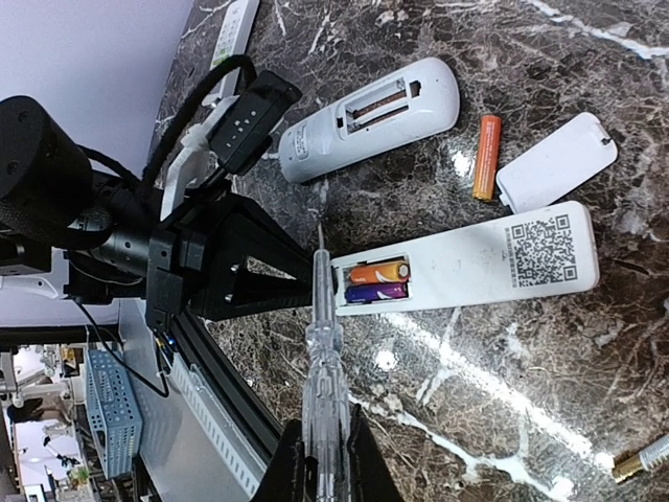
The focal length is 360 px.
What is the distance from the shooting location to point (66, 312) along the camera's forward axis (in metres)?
0.626

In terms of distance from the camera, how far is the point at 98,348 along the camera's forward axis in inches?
27.08

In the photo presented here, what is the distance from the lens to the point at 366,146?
0.208 metres

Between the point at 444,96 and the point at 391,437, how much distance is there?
0.661ft

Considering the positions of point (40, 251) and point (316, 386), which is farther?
point (40, 251)

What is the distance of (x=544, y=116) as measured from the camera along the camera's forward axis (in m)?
0.144

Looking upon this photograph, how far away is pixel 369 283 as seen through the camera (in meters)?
0.196

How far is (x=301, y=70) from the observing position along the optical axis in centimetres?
27.7

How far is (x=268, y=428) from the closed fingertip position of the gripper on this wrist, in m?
0.233

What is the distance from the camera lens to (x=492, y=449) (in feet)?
0.509

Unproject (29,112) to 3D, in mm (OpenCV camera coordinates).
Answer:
(-135, -64, 117)

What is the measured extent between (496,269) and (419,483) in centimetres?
14.2

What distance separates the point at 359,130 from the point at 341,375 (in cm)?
15.4

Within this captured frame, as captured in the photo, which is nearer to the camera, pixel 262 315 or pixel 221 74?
pixel 221 74

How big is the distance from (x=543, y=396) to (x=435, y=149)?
0.468 ft

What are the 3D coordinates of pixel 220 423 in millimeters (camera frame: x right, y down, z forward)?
(-115, 188, 352)

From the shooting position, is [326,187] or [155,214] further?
[326,187]

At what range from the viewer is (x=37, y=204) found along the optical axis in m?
0.130

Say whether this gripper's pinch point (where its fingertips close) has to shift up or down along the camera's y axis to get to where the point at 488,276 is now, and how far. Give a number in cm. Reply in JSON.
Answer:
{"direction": "up", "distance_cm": 4.1}

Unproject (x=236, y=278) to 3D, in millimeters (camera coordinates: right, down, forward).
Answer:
(-51, 16, 206)

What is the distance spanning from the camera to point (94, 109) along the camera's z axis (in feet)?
1.696

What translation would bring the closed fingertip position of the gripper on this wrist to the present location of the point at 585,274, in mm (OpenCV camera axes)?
(102, -43, 21)

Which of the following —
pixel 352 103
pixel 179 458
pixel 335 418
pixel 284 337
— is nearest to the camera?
pixel 335 418

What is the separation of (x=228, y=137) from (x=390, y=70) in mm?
119

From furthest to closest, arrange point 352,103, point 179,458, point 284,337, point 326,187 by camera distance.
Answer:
point 179,458, point 284,337, point 326,187, point 352,103

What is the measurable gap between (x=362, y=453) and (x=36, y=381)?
1382 mm

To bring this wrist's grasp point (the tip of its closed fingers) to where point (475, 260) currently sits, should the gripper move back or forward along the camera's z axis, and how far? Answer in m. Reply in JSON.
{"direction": "forward", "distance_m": 0.057}
